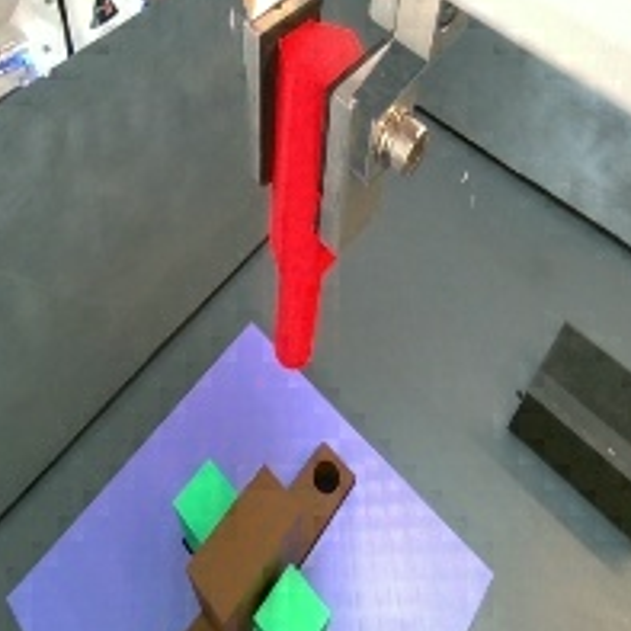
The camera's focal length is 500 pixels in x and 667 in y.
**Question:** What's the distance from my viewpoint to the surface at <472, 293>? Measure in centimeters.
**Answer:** The z-distance from the camera to the surface at <472, 293> is 52.6 cm.

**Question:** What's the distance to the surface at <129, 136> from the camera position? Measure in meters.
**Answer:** Measured from the camera, the surface at <129, 136> is 0.447 m away.

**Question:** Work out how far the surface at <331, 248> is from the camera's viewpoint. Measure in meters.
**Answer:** The z-distance from the camera to the surface at <331, 248> is 0.142 m.

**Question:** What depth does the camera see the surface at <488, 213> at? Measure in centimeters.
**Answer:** Looking through the camera, the surface at <488, 213> is about 57.9 cm away.

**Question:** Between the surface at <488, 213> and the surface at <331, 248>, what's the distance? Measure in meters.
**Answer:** The distance separating the surface at <488, 213> and the surface at <331, 248> is roughly 0.482 m.

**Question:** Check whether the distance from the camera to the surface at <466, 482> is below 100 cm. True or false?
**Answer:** true

